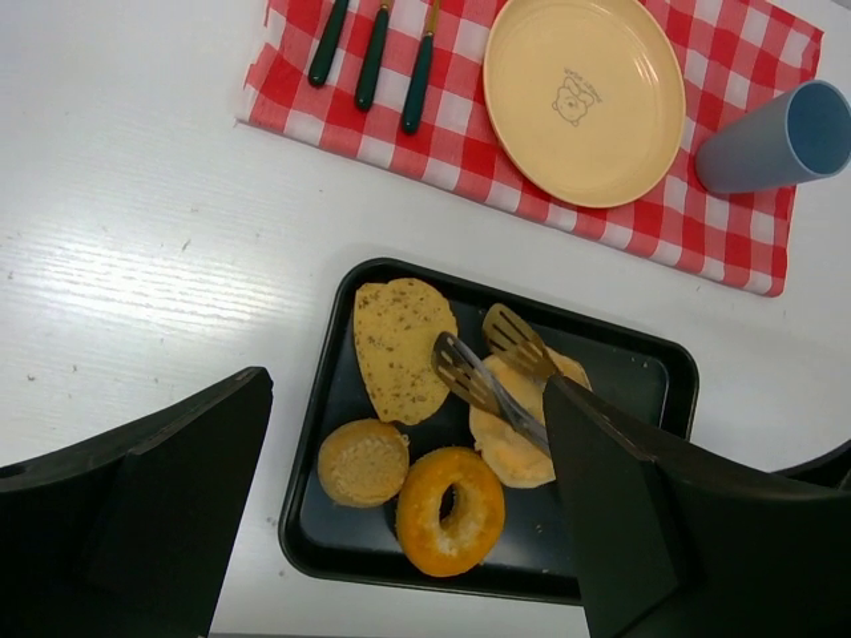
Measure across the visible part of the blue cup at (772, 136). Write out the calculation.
True size ≈ 6.8 cm
Endpoints: (765, 105), (783, 185)
Size in pixels = √((783 - 765)² + (185 - 105)²) = 82 px
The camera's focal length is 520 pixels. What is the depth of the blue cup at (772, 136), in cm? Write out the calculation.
Depth = focal length · true size / size in pixels = 520 · 6.8 / 82 = 43.1 cm
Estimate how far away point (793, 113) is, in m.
0.448
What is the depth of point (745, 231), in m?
0.516
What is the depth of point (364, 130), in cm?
40.1
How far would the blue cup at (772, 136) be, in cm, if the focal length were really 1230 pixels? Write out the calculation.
Depth = focal length · true size / size in pixels = 1230 · 6.8 / 82 = 102.0 cm
